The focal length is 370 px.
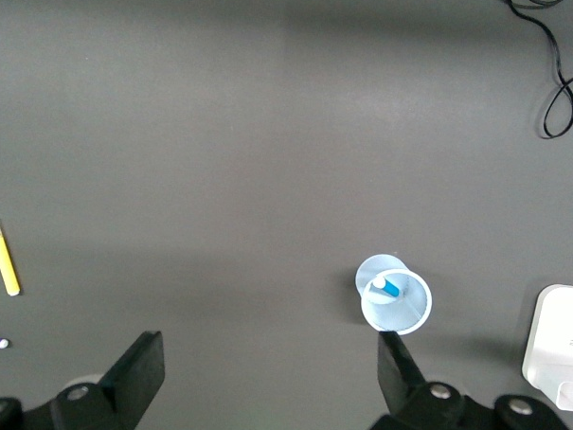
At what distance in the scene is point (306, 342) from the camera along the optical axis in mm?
595

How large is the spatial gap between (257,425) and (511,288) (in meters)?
0.474

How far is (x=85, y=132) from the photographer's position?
0.563 m

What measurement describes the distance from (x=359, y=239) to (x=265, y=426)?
0.362 metres

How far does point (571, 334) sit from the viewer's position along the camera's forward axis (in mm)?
551

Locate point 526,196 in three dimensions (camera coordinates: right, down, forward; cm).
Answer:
(35.5, -2.7, 53.8)

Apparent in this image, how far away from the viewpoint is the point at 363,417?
0.610 metres

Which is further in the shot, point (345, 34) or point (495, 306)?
point (495, 306)

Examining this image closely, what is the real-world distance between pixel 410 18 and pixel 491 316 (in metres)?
0.464

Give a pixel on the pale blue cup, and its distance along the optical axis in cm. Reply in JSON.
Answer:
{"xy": [408, 313], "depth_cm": 51.0}

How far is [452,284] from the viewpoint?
0.565 m

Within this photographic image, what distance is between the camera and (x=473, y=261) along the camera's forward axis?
55.8cm

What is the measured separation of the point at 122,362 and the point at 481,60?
1.897 feet

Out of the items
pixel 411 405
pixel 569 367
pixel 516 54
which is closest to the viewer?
pixel 411 405

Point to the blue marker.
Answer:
[384, 288]

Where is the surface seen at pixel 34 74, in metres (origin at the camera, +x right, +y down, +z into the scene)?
(-0.384, -0.214, 0.554)

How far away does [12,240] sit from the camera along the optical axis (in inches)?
23.56

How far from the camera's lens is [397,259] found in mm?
562
